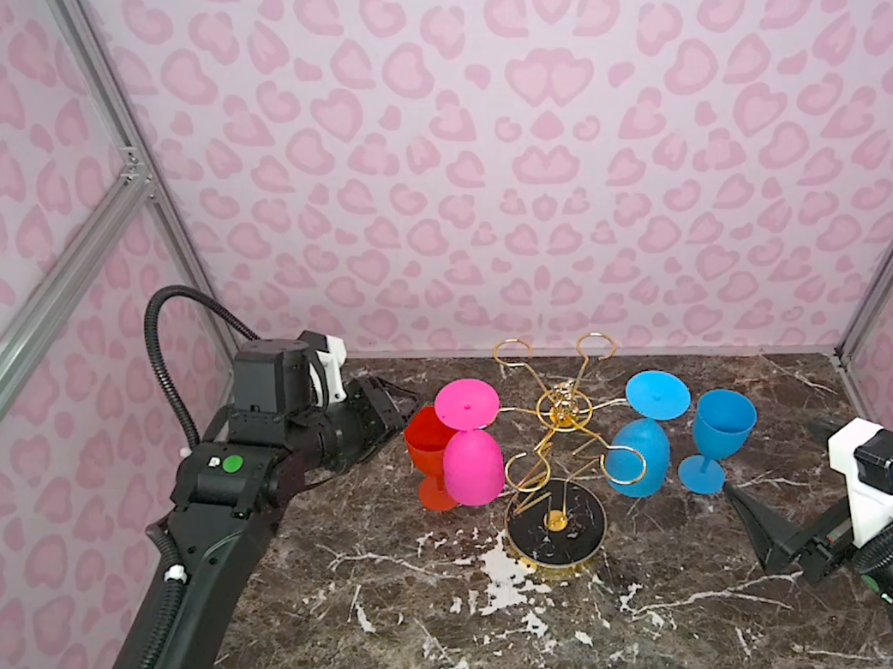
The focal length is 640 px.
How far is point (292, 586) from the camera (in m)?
0.94
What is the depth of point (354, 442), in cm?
63.5
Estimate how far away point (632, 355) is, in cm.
124.5
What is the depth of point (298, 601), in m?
0.92
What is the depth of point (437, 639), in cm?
88.3
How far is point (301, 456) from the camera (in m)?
0.55
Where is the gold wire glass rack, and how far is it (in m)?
(554, 520), 0.974 m
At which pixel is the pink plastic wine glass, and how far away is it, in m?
(473, 476), 0.866 m
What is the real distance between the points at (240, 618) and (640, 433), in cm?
61.3
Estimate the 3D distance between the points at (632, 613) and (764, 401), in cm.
48.7
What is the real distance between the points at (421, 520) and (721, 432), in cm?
47.0
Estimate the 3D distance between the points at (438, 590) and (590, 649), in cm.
23.1
